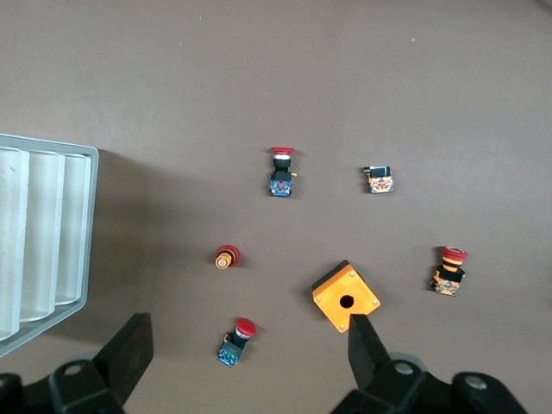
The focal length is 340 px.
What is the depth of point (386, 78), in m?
0.527
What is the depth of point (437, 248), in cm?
55.4
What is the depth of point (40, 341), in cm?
60.8
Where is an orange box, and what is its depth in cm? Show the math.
Pixel: (341, 293)
Edge pixels: (324, 313), (364, 281)
Apparent size = sqrt((364 - 324)**2 + (313 - 281)**2) = 51 px
Actual size ~ 7.8 cm
Distance = focal length * actual size / apparent size = 340 * 7.8 / 51 = 52.0 cm
